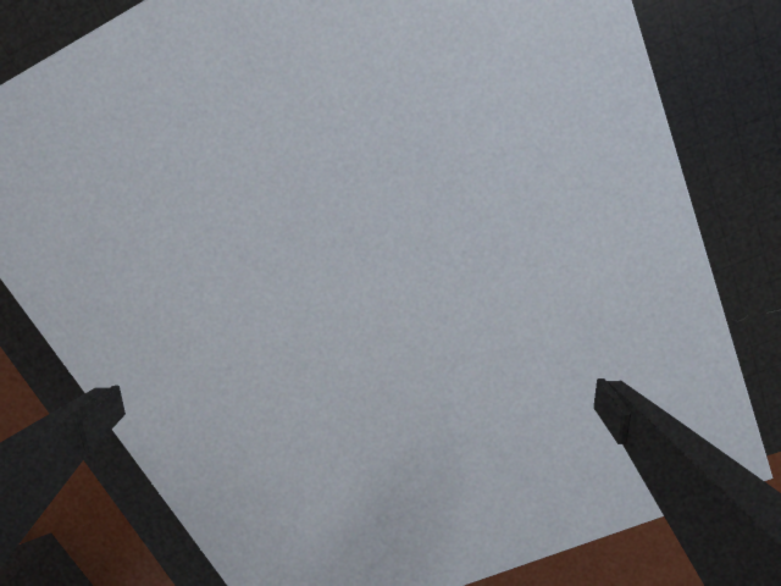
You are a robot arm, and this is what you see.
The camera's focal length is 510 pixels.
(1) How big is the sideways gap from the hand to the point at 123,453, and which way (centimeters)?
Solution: left by 15.4 centimeters
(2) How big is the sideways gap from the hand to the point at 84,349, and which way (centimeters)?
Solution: left by 10.8 centimeters
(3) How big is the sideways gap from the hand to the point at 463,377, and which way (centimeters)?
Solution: right by 3.4 centimeters
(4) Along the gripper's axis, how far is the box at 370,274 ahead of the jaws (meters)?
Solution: around 0.072 meters
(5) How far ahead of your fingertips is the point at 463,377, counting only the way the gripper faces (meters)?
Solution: around 0.071 meters
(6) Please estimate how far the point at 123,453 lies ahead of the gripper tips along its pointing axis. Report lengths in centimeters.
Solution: around 15.6 centimeters
